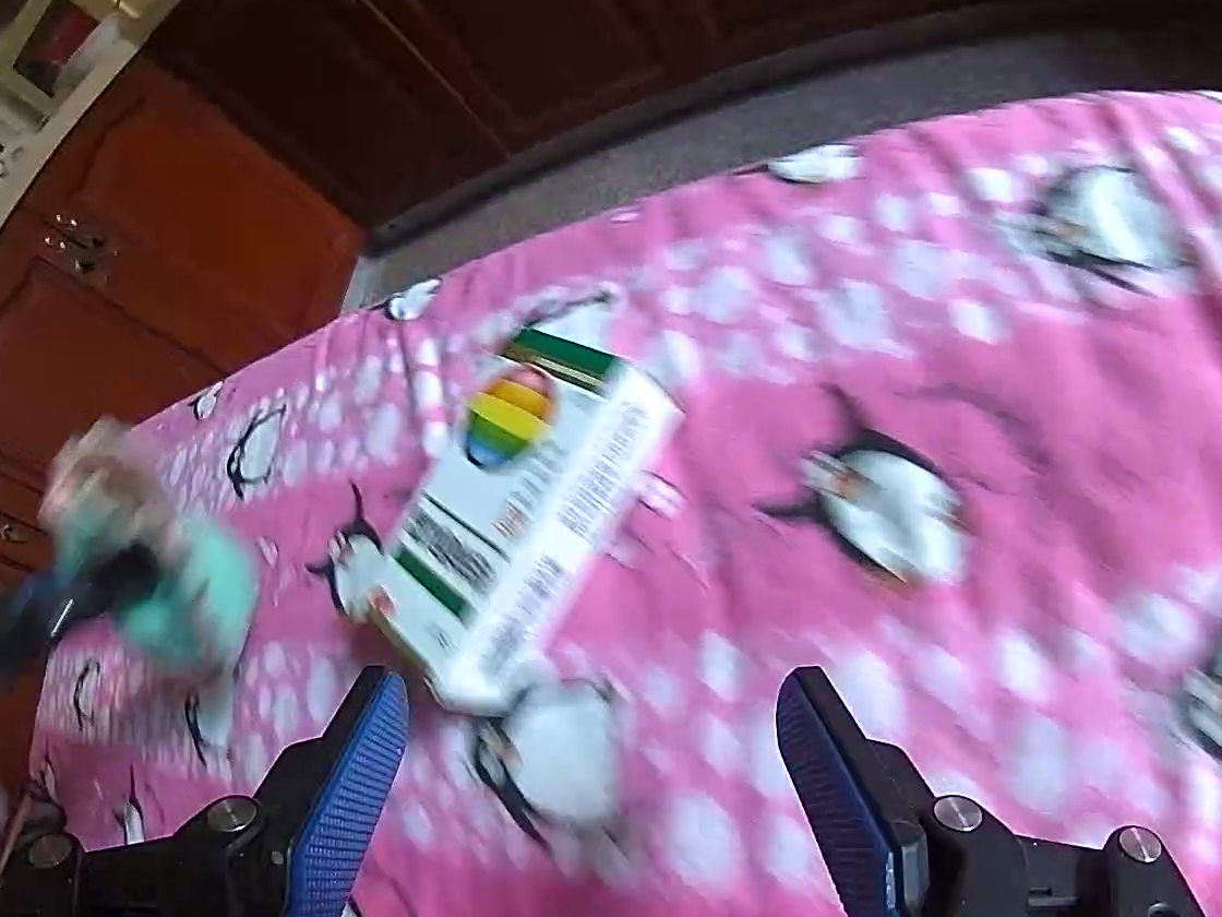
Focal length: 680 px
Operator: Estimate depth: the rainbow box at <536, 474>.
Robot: ~18.2 cm.
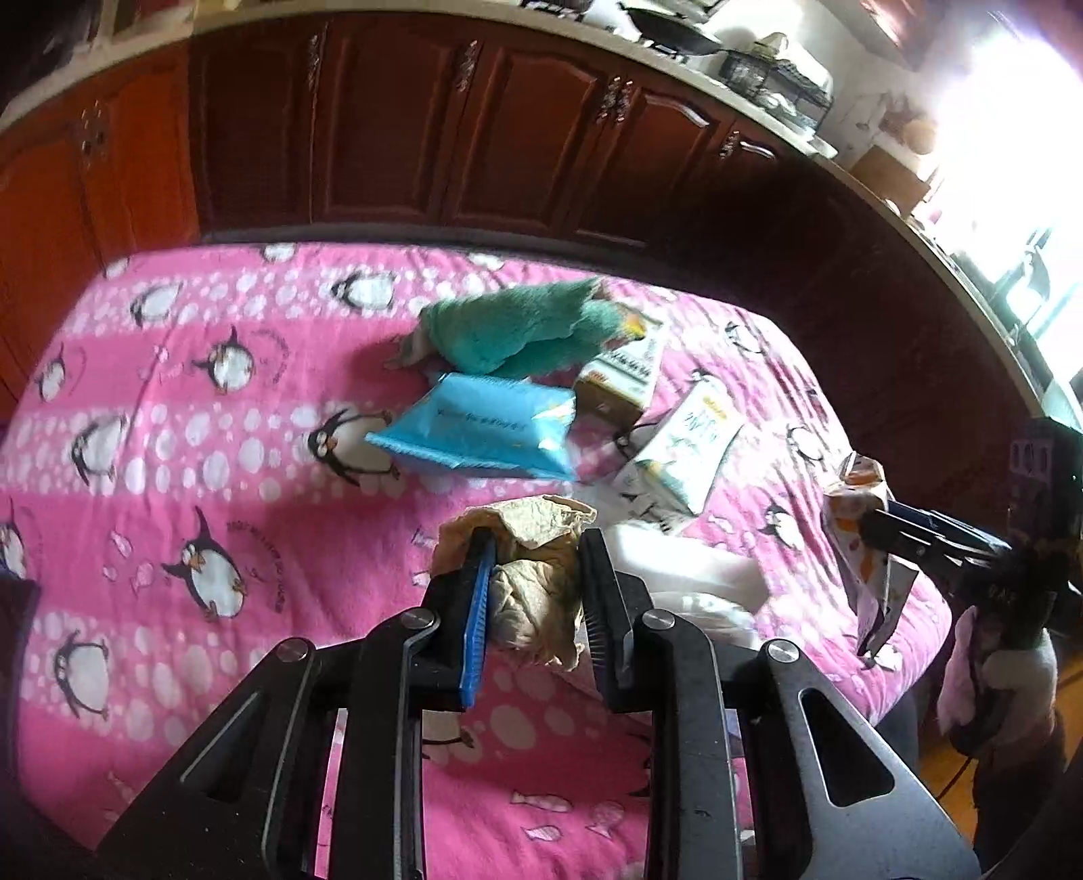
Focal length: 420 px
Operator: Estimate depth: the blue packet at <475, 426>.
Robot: ~17.7 cm.
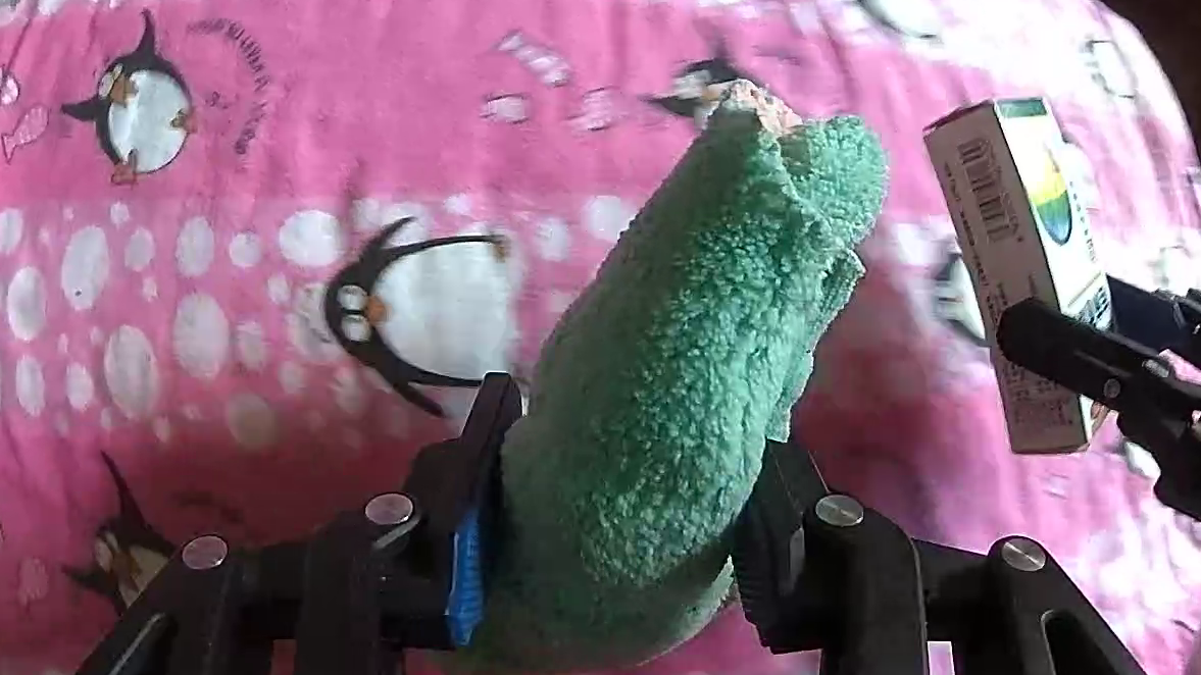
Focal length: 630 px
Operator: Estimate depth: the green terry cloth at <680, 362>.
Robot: ~8.4 cm.
